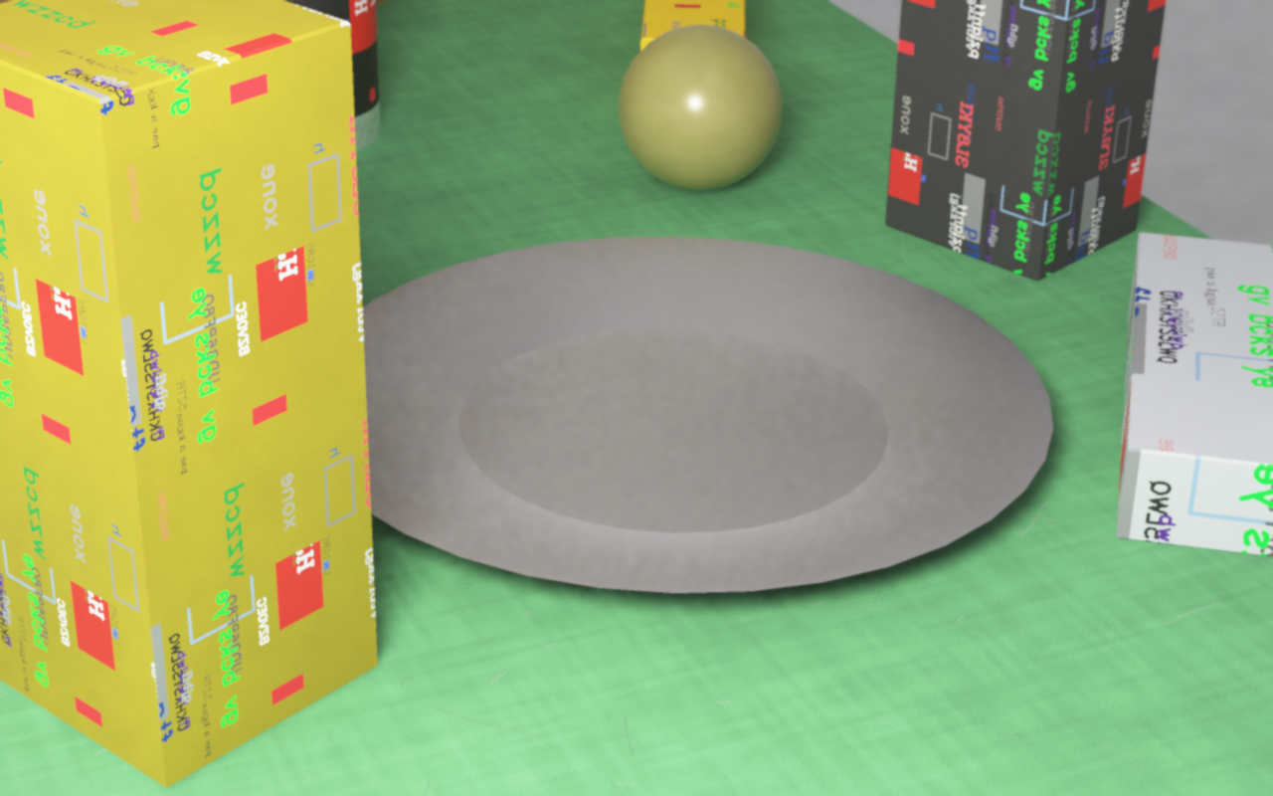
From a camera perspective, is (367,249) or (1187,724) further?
(367,249)

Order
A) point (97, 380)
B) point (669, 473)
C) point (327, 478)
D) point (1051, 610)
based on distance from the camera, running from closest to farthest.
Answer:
point (97, 380) < point (327, 478) < point (1051, 610) < point (669, 473)

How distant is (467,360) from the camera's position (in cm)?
79.4

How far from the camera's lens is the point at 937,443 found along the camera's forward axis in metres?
0.74

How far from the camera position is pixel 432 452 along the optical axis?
0.73 m

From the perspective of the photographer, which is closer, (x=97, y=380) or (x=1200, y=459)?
(x=97, y=380)

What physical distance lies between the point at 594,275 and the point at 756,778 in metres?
0.29

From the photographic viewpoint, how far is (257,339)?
1.853ft

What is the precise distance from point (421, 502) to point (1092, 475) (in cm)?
21.8

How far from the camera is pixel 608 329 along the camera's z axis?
0.82 meters

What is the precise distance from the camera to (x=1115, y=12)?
2.783 ft

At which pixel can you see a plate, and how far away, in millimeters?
[690,414], 768 millimeters

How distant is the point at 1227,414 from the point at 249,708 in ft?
1.03

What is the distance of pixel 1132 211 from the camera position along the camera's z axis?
0.91 metres

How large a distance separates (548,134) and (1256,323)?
1.134 ft

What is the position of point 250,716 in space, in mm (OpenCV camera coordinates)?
(-102, 84, 608)

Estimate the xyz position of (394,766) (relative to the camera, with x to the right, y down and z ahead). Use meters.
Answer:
(-0.063, 0.096, 0.603)

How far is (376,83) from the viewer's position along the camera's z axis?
3.221ft
